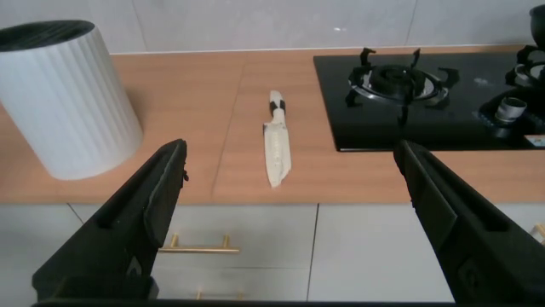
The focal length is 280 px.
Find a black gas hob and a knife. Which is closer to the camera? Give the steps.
Black gas hob: pixel (443, 119), depth: about 55.2 cm
Knife: pixel (277, 149), depth: about 47.1 cm
Comparison: 47.1 < 55.2
Closer: knife
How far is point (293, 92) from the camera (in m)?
0.65
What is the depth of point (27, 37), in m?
0.37
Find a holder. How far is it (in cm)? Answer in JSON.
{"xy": [69, 101], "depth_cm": 36.3}
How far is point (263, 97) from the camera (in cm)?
63.5
